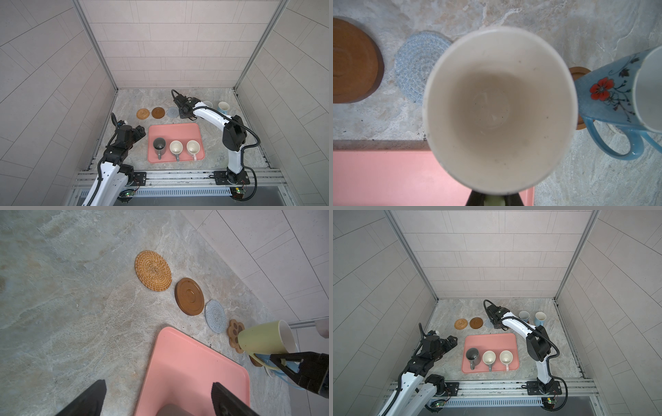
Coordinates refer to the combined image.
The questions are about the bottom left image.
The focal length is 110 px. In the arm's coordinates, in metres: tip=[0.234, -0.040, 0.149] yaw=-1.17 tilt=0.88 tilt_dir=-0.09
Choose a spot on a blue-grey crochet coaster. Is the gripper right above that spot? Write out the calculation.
Blue-grey crochet coaster: at (215, 316)
Going straight down, the gripper lands at: (119, 369)
Error right in the image ~ 0.297 m
Error up in the image ~ 0.138 m
Image right, in the arm's axes = (cos(yaw), sin(yaw)) = (cos(-1.17), sin(-1.17)) = (0.390, -0.921)
Image up, in the arm's axes = (-sin(yaw), cos(yaw)) = (0.921, 0.390)
Move = error right * image right + error up * image up = 0.297 * (0.390, -0.921) + 0.138 * (0.921, 0.390) = (0.243, -0.220) m
Target = tip + move = (0.234, -0.040) + (0.243, -0.220) = (0.477, -0.260) m
Length of the move = sqrt(0.243**2 + (-0.220)**2) = 0.328 m
Lined up (within 0.02 m)? 0.328 >= 0.02, so no
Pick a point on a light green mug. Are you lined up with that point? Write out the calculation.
Light green mug: at (263, 340)
Going straight down, the gripper lands at: (119, 369)
Error right in the image ~ 0.364 m
Error up in the image ~ 0.057 m
Image right, in the arm's axes = (cos(yaw), sin(yaw)) = (cos(-1.17), sin(-1.17)) = (0.390, -0.921)
Image up, in the arm's axes = (-sin(yaw), cos(yaw)) = (0.921, 0.390)
Move = error right * image right + error up * image up = 0.364 * (0.390, -0.921) + 0.057 * (0.921, 0.390) = (0.194, -0.313) m
Target = tip + move = (0.234, -0.040) + (0.194, -0.313) = (0.428, -0.353) m
Length of the move = sqrt(0.194**2 + (-0.313)**2) = 0.368 m
Lined up (within 0.02 m)? 0.368 >= 0.02, so no
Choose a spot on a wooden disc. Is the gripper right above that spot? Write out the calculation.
Wooden disc: at (189, 297)
Going straight down, the gripper lands at: (119, 369)
Error right in the image ~ 0.183 m
Error up in the image ~ 0.176 m
Image right, in the arm's axes = (cos(yaw), sin(yaw)) = (cos(-1.17), sin(-1.17)) = (0.390, -0.921)
Image up, in the arm's axes = (-sin(yaw), cos(yaw)) = (0.921, 0.390)
Move = error right * image right + error up * image up = 0.183 * (0.390, -0.921) + 0.176 * (0.921, 0.390) = (0.233, -0.100) m
Target = tip + move = (0.234, -0.040) + (0.233, -0.100) = (0.467, -0.140) m
Length of the move = sqrt(0.233**2 + (-0.100)**2) = 0.254 m
Lined up (within 0.02 m)? 0.254 >= 0.02, so no
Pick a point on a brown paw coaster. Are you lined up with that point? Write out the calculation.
Brown paw coaster: at (235, 331)
Going straight down, the gripper lands at: (119, 369)
Error right in the image ~ 0.406 m
Error up in the image ~ 0.099 m
Image right, in the arm's axes = (cos(yaw), sin(yaw)) = (cos(-1.17), sin(-1.17)) = (0.390, -0.921)
Image up, in the arm's axes = (-sin(yaw), cos(yaw)) = (0.921, 0.390)
Move = error right * image right + error up * image up = 0.406 * (0.390, -0.921) + 0.099 * (0.921, 0.390) = (0.250, -0.335) m
Target = tip + move = (0.234, -0.040) + (0.250, -0.335) = (0.484, -0.375) m
Length of the move = sqrt(0.250**2 + (-0.335)**2) = 0.418 m
Lined up (within 0.02 m)? 0.418 >= 0.02, so no
